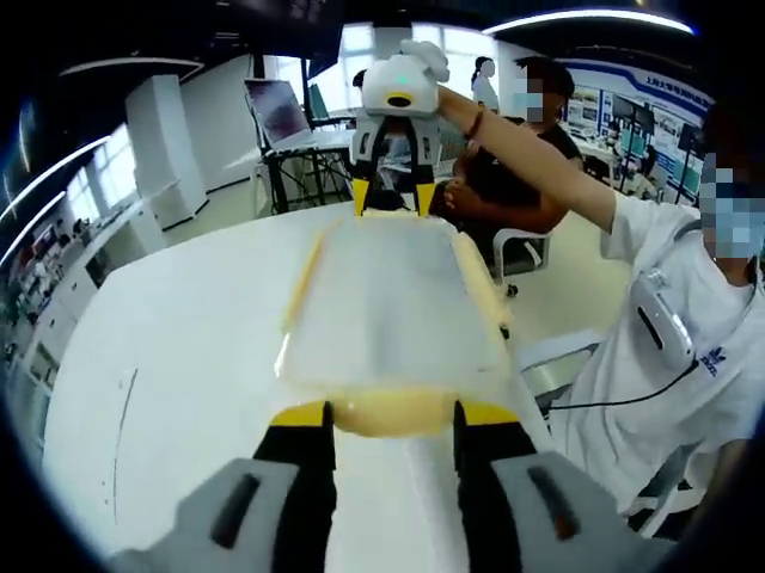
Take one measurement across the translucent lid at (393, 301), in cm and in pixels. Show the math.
Physical span ≈ 13.0 cm
Endpoints: (293, 299), (478, 303)
Span in the image = √((478 - 293)² + (303 - 299)²) = 185 px
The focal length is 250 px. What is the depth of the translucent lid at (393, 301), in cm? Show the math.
Depth = focal length · physical span / span in the image = 250 · 13.0 / 185 = 17.6 cm
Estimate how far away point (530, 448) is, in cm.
5.9
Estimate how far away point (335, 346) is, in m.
0.142
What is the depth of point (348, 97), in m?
3.290
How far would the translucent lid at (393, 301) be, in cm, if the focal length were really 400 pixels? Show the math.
Depth = focal length · physical span / span in the image = 400 · 13.0 / 185 = 28.1 cm
